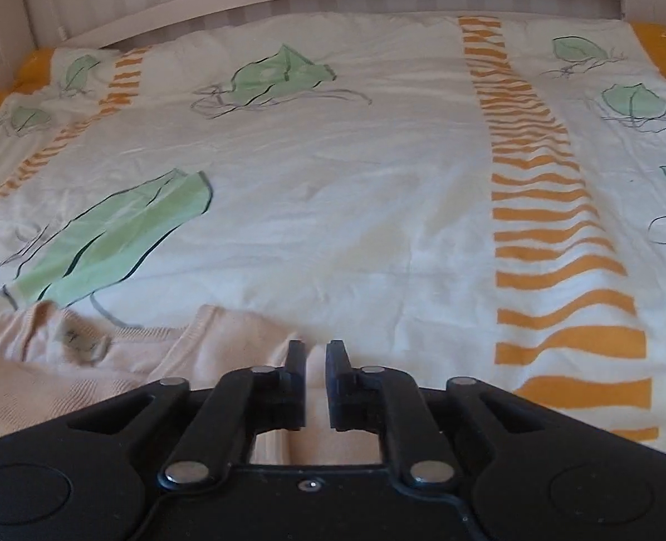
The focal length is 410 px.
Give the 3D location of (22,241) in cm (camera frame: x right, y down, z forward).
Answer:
(-41.1, -3.5, 43.9)

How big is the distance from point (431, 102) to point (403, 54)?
28.1 centimetres

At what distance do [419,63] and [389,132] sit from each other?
33.7cm

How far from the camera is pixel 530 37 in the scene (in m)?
0.722

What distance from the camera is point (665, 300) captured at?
0.677 feet

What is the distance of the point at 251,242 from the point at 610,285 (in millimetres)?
265

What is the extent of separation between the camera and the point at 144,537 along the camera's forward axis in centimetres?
4.2

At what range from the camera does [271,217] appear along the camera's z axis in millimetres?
353

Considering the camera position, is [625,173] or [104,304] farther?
[625,173]

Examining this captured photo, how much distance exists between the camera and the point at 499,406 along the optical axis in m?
0.080

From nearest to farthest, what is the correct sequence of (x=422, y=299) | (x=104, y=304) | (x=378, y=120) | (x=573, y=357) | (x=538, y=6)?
1. (x=573, y=357)
2. (x=422, y=299)
3. (x=104, y=304)
4. (x=378, y=120)
5. (x=538, y=6)

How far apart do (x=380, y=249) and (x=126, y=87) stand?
0.898m

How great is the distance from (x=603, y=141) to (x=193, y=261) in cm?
46.8

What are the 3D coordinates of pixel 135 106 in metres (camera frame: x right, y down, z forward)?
(-0.453, -0.377, 0.823)

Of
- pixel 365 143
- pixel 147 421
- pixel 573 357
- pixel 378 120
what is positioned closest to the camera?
pixel 147 421

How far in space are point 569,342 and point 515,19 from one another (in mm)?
863

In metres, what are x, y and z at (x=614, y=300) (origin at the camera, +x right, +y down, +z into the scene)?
(0.171, 0.020, 0.210)

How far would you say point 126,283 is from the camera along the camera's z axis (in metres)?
0.311

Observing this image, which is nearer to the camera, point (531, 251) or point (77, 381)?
point (77, 381)

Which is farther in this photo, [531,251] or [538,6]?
[538,6]

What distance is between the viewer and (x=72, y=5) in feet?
3.045

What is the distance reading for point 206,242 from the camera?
0.339 metres

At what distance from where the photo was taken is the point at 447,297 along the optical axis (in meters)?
0.259
